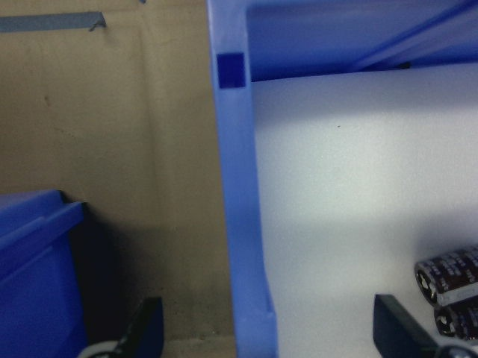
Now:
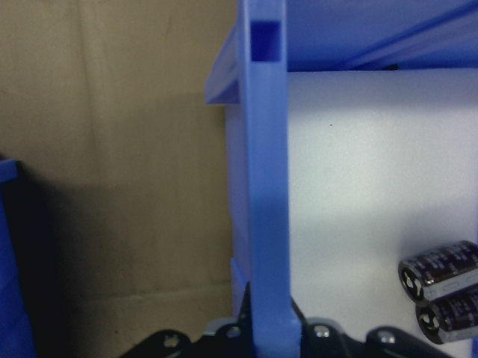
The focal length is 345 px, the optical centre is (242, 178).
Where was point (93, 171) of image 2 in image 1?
[155, 212]
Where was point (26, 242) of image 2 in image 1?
[90, 282]
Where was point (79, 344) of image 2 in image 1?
out of view
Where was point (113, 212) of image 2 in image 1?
[175, 253]
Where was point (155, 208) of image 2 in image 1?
[216, 250]
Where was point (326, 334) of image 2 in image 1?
on the gripper
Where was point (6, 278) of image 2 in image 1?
[72, 320]
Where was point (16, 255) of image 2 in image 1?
[81, 294]
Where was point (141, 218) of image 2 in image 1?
[202, 259]
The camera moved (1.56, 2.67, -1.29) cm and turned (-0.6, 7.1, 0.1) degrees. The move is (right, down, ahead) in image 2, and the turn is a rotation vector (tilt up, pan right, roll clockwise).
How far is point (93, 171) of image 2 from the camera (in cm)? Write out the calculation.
Same point in image 1: (155, 212)
Lens distortion: small
Corrected for the turn = (155, 212) rotated by (0.6, -7.1, -0.1) degrees = (108, 210)
Disparity in y = 210 - 171 = 39 px
Pixels from centre = 210 - 178 = 32 px
Depth = (focal length × move down - pixels from centre × move ahead) / disparity = (345 × 2.67 - 32 × (-1.29)) / 39 = (921.15 - (-41.28)) / 39 = 962.43 / 39 = 24.7 cm
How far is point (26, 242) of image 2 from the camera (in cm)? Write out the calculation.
Same point in image 1: (90, 282)
Lens distortion: small
Corrected for the turn = (90, 282) rotated by (0.6, -7.1, -0.1) degrees = (37, 285)
Disparity in y = 285 - 242 = 43 px
Pixels from centre = 285 - 178 = 107 px
Depth = (focal length × move down - pixels from centre × move ahead) / disparity = (345 × 2.67 - 107 × (-1.29)) / 43 = (921.15 - (-138.03)) / 43 = 1059.18 / 43 = 24.6 cm
